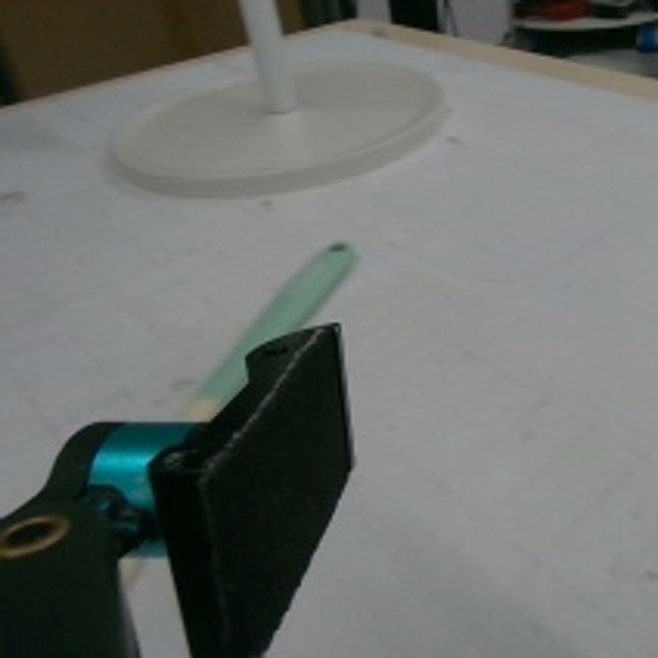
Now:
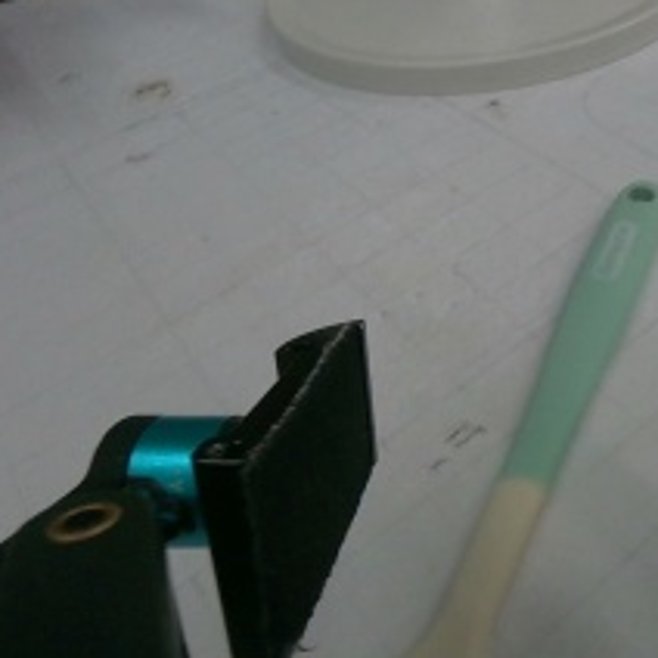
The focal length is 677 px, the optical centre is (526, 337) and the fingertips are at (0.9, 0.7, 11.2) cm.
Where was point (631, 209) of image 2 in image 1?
[326, 256]
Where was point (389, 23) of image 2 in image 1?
[201, 150]
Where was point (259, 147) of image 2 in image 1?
[84, 232]
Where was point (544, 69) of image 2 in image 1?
[306, 179]
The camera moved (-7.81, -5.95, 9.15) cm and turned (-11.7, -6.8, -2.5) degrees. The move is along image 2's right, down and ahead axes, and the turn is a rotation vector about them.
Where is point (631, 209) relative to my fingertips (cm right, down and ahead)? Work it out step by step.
Same point in image 1: (326, 256)
Lens distortion: small
Corrected for the turn = (326, 256) rotated by (11.7, 6.8, 2.5) degrees = (411, 107)
Disparity in x = 411 − 631 = -220 px
Pixels from centre = 411 − 526 = -115 px
Depth = (focal length × move right − pixels from centre × move ahead) ÷ disparity = (677 × (-7.81) − (-115) × 9.15) ÷ (-220) = (-5287.37 − (-1052.25)) ÷ (-220) = -4235.12 ÷ (-220) = 19.3 cm
Right of the camera = (x − centre x) × depth ÷ focal length = (631 − 526) × 19.3 ÷ 677 = 3.0 cm
Down from the camera = (y − centre y) × depth ÷ focal length = (209 − 337) × 19.3 ÷ 677 = -3.6 cm
Offset = (right, down, depth) − fingertips = (3.0, -3.6, 19.3) − (0.9, 0.7, 11.2) = (2.1, -4.3, 8.1) cm
Between the fingers? no
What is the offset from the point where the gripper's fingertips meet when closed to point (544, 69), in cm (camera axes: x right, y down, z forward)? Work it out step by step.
Same point in image 1: (306, 179)
Lens distortion: small
Corrected for the turn = (306, 179) rotated by (11.7, 6.8, 2.5) degrees = (390, 23)
Disparity in x = 390 − 544 = -154 px
Pixels from centre = 390 − 526 = -136 px
Depth = (focal length × move right − pixels from centre × move ahead) ÷ disparity = (677 × (-7.81) − (-136) × 9.15) ÷ (-154) = (-5287.37 − (-1244.4)) ÷ (-154) = -4042.97 ÷ (-154) = 26.3 cm
Right of the camera = (x − centre x) × depth ÷ focal length = (544 − 526) × 26.3 ÷ 677 = 0.7 cm
Down from the camera = (y − centre y) × depth ÷ focal length = (69 − 337) × 26.3 ÷ 677 = -10.4 cm
Offset = (right, down, depth) − fingertips = (0.7, -10.4, 26.3) − (0.9, 0.7, 11.2) = (-0.2, -11.1, 15.1) cm
Between the fingers? no
